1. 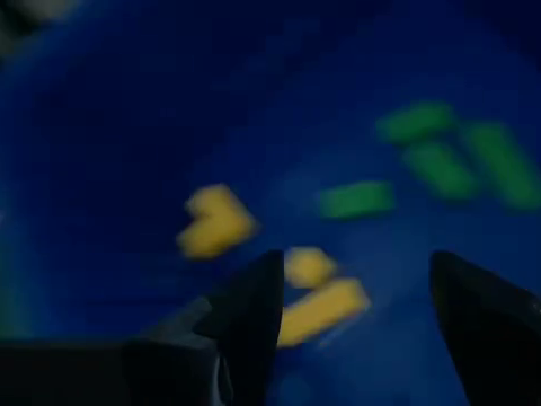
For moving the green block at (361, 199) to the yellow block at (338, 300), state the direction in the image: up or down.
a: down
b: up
a
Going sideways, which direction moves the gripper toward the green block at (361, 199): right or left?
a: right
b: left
a
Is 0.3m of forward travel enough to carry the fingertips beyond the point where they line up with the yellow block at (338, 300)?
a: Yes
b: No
a
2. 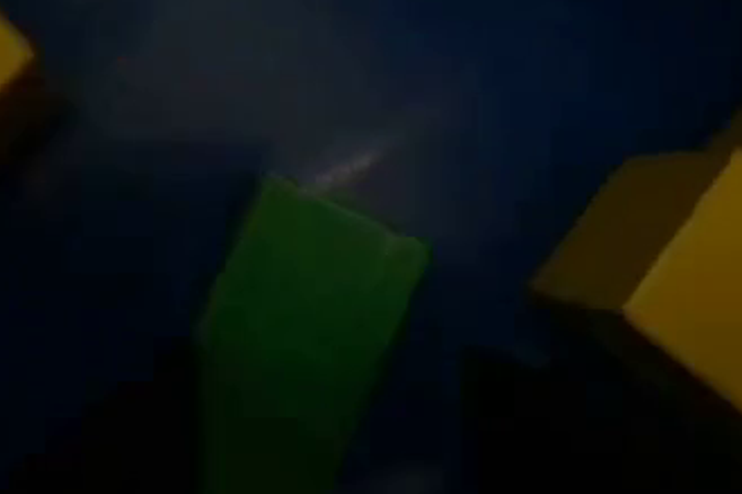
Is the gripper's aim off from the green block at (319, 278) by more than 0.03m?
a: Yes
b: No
b
